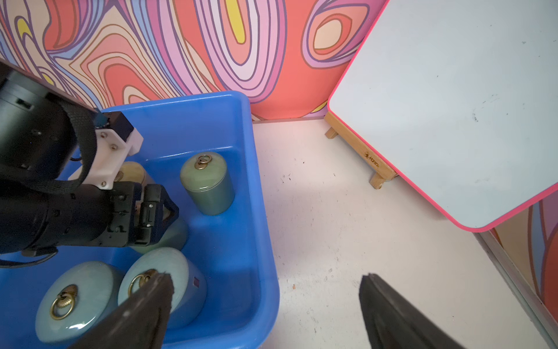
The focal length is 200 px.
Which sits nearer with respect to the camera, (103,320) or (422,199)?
(103,320)

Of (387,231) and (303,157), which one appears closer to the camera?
(387,231)

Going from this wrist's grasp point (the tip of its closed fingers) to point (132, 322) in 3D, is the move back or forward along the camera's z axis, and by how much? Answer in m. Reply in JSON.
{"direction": "back", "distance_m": 0.027}

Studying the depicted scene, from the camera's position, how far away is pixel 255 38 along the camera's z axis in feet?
1.444

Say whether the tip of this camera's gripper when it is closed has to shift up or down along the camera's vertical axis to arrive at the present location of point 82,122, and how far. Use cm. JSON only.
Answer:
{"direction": "up", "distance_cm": 8.7}

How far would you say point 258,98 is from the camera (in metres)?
0.536

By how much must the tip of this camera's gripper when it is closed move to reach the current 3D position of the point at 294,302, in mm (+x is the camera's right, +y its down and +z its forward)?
(35, 126, 193)

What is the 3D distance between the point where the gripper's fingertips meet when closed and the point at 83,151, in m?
0.172

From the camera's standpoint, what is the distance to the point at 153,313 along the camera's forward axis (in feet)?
0.262

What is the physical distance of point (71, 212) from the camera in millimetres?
177

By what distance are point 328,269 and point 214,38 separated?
1.615 ft

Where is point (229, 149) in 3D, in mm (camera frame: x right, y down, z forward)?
(-101, -56, 481)

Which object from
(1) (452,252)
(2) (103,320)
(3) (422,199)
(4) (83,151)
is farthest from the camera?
(3) (422,199)

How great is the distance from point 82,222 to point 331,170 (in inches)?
15.87

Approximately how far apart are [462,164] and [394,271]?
18.3 centimetres

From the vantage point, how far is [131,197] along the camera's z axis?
0.219m

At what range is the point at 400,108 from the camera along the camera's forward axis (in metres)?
0.356

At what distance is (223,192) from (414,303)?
0.334 meters

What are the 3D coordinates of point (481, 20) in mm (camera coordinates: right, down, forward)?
(300, -202, 276)

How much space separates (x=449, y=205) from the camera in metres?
0.305

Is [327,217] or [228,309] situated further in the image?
[327,217]

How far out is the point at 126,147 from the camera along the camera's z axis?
234 millimetres

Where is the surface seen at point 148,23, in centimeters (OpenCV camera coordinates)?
(-25.7, -29.7, 41.3)

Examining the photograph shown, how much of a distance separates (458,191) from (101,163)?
1.583 ft

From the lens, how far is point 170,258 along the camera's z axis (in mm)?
244

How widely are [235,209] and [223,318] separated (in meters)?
0.164

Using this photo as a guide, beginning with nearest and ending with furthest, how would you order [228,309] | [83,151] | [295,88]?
[83,151] → [228,309] → [295,88]
